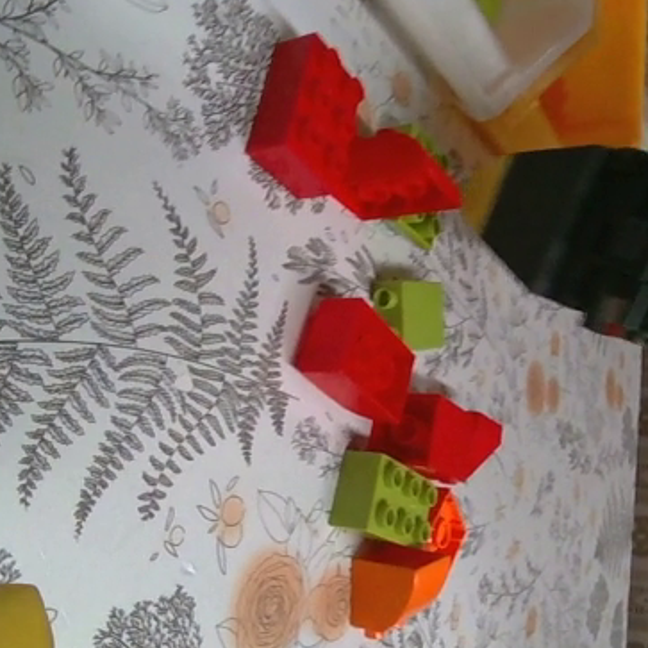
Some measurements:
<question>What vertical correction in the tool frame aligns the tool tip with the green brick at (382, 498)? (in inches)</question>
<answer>Shift 4.0 in down.</answer>
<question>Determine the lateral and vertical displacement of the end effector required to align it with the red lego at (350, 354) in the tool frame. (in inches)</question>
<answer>The gripper should go 0.5 in to the left and 1.5 in down.</answer>
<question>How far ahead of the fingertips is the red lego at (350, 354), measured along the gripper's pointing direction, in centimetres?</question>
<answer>Roughly 15.9 cm ahead of the tips.</answer>
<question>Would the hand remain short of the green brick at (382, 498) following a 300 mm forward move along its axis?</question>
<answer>No</answer>
